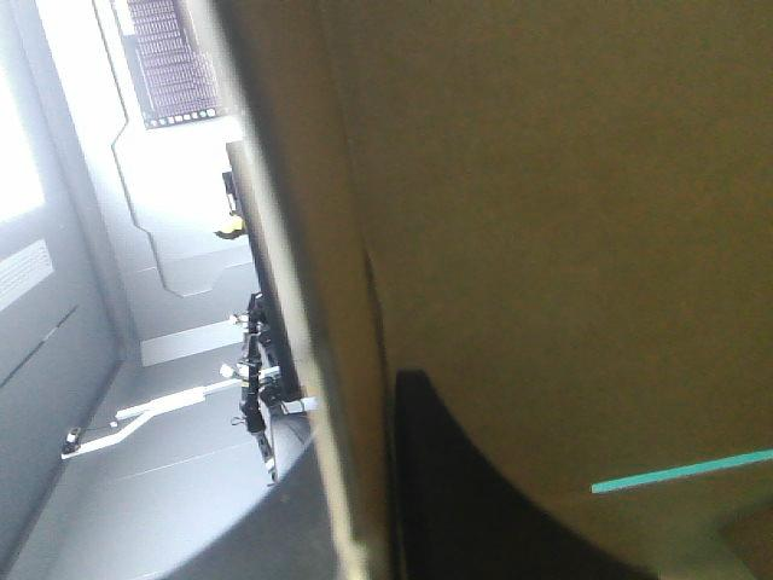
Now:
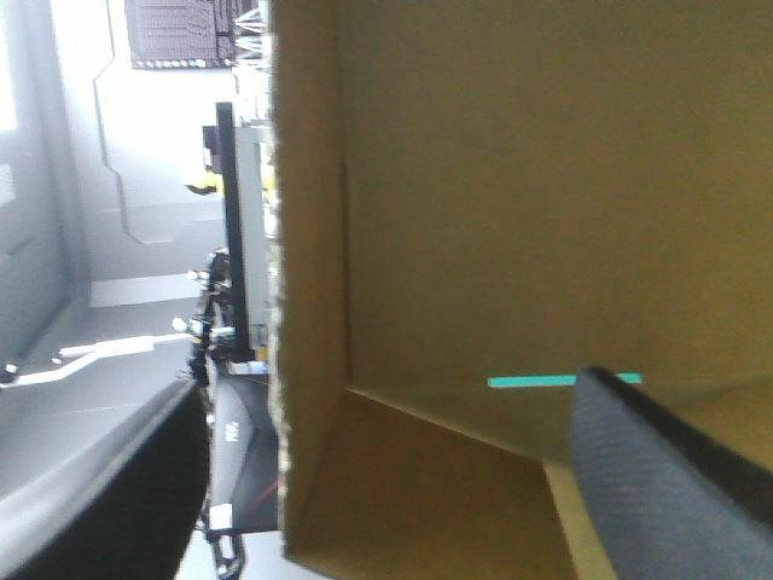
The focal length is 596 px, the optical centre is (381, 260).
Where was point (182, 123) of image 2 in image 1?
[201, 173]
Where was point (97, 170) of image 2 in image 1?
[128, 233]
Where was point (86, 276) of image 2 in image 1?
[133, 337]
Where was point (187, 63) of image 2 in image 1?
[198, 114]
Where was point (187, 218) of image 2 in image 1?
[221, 264]
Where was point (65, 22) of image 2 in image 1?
[77, 95]
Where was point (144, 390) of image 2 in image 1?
[203, 441]
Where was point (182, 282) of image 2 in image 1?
[226, 328]
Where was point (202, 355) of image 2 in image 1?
[253, 399]
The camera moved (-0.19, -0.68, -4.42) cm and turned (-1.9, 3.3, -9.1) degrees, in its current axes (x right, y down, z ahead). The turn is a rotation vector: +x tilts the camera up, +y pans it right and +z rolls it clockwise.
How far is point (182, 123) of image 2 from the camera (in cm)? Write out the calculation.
Match in image 1: (201, 173)
Lens distortion: small
Without the rotation = (201, 173) rotated by (1.9, -3.3, 9.1) degrees = (180, 120)
Parallax in y = 120 − 123 = -3 px, too small to triangulate
Depth by eye ≈ 409.3 cm
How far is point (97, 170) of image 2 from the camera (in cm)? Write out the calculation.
Match in image 1: (128, 233)
Lens distortion: small
Without the rotation = (128, 233) rotated by (1.9, -3.3, 9.1) degrees = (95, 169)
Parallax in x = 95 − 97 = -2 px, too small to triangulate
Depth by eye ≈ 401.1 cm
